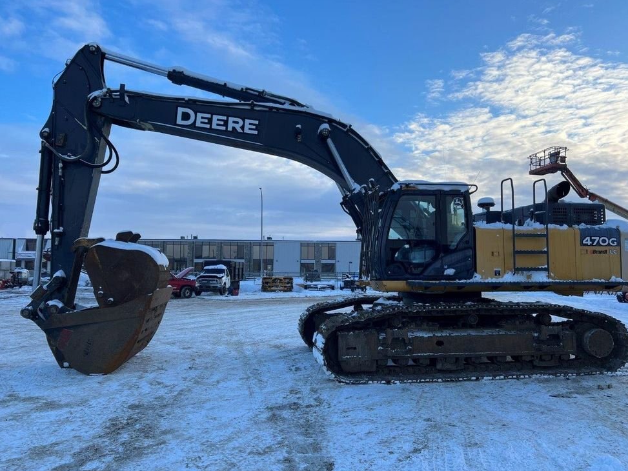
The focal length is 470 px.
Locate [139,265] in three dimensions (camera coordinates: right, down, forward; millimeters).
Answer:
(-2551, 440, 6979)

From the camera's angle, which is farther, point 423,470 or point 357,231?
point 357,231

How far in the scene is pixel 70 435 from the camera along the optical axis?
4.71m

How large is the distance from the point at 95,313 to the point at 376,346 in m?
4.05

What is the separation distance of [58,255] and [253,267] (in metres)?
66.9

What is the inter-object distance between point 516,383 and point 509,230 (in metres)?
2.28

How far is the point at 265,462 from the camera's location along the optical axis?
410 centimetres

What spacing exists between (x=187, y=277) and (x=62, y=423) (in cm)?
2340

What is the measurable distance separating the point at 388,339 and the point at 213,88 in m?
5.68

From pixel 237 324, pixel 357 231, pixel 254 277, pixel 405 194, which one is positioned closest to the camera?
pixel 405 194

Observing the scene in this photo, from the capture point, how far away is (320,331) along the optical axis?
6.91 metres

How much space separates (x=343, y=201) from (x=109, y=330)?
4.46 meters

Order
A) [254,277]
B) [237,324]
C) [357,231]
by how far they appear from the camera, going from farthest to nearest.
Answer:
[254,277], [237,324], [357,231]

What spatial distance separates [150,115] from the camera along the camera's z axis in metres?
8.46

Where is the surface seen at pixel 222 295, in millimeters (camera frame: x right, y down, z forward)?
(-5808, 3829, 30151)

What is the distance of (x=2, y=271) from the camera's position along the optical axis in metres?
43.2

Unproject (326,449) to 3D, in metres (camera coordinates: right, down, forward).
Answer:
(0.11, 1.98, 4.39)

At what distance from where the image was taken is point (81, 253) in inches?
282

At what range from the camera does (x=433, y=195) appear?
725 cm

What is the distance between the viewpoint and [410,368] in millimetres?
6956

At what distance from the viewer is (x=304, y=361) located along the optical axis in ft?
26.7

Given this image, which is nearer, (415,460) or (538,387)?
(415,460)
